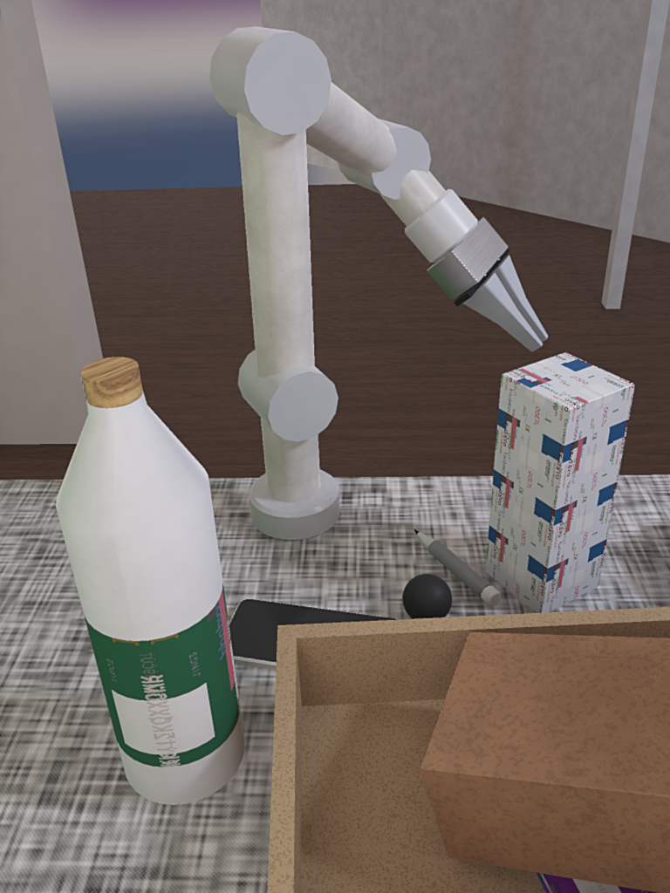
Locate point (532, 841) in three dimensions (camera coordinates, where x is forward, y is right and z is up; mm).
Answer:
(469, 115, -230)

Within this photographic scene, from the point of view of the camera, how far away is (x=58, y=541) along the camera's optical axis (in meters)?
0.814

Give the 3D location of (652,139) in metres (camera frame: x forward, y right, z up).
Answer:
(3.535, 1.397, 1.351)

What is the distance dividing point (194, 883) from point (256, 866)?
4.0 cm

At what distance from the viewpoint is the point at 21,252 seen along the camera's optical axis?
6.524 feet

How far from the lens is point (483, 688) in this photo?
519 mm

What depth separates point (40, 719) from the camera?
621mm

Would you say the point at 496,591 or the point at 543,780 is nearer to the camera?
the point at 543,780

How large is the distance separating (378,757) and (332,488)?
30.0 cm

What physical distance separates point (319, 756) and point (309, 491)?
0.281 meters

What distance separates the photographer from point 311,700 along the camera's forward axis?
2.025 feet

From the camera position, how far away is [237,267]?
3.553 m

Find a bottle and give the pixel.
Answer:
(152, 591)

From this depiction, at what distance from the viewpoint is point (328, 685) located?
0.610m

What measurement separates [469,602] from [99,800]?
13.49 inches

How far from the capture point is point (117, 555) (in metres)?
0.441

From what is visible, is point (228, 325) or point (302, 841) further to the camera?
point (228, 325)

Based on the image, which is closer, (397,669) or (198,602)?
(198,602)

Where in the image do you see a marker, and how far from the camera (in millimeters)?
(461,569), 736 millimeters
